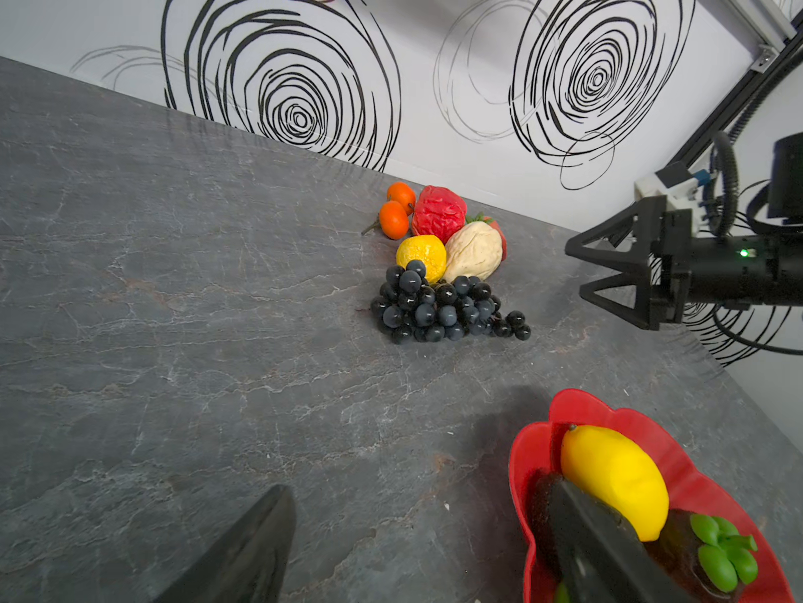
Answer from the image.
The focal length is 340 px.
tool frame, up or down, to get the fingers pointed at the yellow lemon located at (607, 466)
down
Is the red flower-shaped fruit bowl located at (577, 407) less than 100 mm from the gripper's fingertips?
no
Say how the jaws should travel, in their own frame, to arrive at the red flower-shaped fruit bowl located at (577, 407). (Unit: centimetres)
13.3 cm right, 12.0 cm down, 16.2 cm forward
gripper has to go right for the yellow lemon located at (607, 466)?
yes
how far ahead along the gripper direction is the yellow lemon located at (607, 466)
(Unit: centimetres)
about 10.6 cm
